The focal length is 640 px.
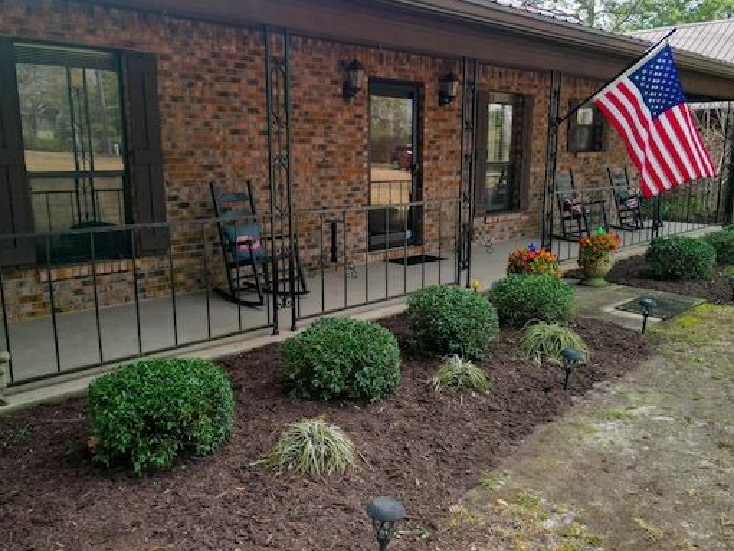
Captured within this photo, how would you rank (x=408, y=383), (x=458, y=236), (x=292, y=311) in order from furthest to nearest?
(x=458, y=236) > (x=292, y=311) > (x=408, y=383)

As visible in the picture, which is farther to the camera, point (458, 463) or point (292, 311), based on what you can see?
point (292, 311)

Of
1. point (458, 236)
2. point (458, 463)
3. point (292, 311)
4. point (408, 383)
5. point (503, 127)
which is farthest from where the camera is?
point (503, 127)

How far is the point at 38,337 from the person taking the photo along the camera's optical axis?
14.5 feet

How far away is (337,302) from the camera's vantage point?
5438 millimetres

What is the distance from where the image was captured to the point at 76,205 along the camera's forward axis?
5.08 m

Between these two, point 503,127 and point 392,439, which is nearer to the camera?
point 392,439

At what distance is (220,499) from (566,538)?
136 cm

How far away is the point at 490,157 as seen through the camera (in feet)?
29.2

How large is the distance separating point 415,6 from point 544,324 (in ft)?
8.01

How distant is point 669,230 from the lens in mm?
10224

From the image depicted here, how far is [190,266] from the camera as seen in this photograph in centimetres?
581

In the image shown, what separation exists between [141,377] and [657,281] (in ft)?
19.1

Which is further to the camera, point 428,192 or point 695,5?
point 695,5

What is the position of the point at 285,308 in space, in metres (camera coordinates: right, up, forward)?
(-0.67, -0.27, 5.26)

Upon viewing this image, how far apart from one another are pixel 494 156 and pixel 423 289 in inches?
198

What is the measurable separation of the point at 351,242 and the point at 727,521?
5040 mm

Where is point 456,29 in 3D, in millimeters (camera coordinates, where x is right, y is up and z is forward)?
(723, 1979, 5145)

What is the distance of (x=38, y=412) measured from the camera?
328 cm

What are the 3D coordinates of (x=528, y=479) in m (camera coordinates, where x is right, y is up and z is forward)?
(0.73, -0.93, 2.89)

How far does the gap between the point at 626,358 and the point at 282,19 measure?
3283 millimetres

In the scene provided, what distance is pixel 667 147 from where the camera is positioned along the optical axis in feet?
19.9

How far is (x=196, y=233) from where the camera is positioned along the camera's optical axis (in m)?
5.82
